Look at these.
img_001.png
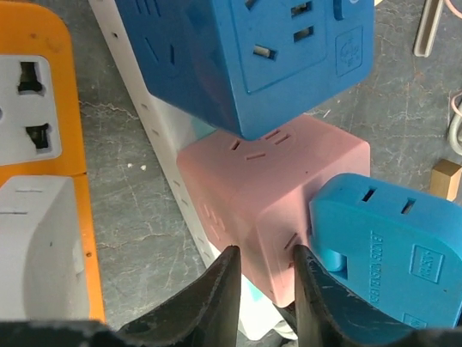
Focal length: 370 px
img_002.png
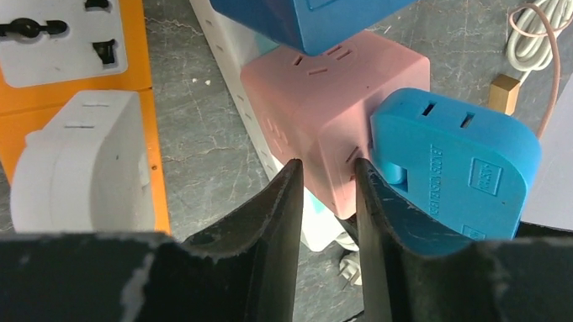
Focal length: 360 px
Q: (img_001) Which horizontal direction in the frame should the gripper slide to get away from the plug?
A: left
